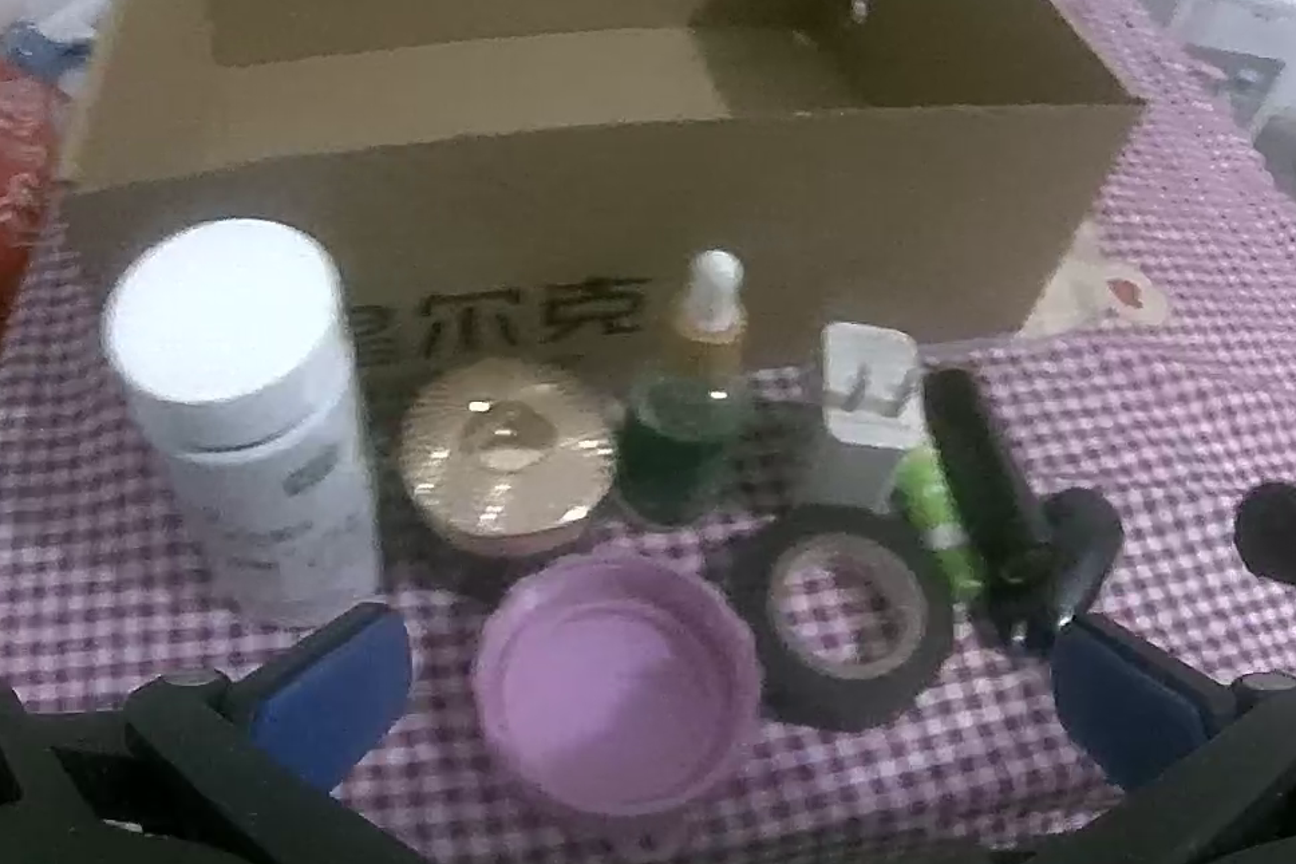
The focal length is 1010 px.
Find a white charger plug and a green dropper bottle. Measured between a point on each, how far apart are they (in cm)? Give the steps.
White charger plug: pixel (864, 413), depth ≈ 27.4 cm
Green dropper bottle: pixel (696, 413), depth ≈ 25.5 cm
Gap in the image plane ≈ 4.5 cm
Depth gap = 27.4 - 25.5 = 1.9 cm
Distance = √(gap in the image plane² + depth gap²) = √(4.5² + 1.9²) = 4.9 cm
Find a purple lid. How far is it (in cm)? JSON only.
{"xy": [616, 687], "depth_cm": 25.6}
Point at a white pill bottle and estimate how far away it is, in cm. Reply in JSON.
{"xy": [248, 413], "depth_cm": 18.0}
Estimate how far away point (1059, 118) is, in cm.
27.7
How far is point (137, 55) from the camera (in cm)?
25.6
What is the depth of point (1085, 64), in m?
0.30
